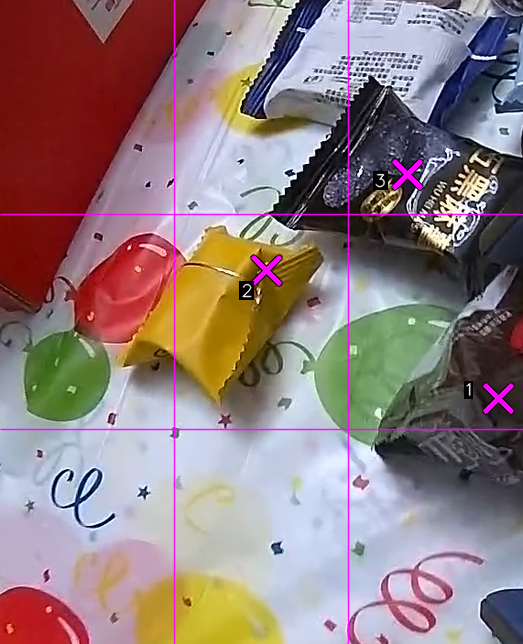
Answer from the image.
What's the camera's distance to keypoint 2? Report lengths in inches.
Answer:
7.8 inches
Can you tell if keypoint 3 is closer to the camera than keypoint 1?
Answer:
nope
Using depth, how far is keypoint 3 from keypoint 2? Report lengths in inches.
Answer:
1.9 inches
